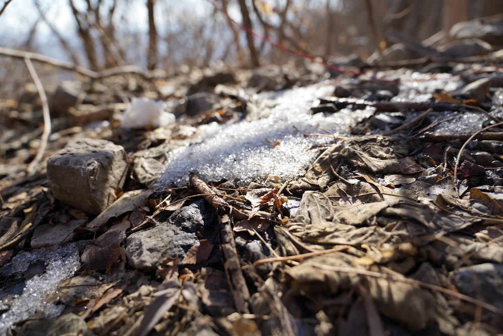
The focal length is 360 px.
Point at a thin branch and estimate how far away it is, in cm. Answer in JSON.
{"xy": [46, 117], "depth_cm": 49.7}
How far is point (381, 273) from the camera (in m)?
0.193
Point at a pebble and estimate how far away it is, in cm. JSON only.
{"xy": [87, 174], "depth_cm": 27.9}
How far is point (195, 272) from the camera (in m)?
0.222
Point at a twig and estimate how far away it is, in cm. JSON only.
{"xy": [226, 245], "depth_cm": 22.4}
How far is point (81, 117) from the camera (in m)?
0.552
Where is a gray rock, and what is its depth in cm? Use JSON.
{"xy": [172, 236], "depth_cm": 24.5}
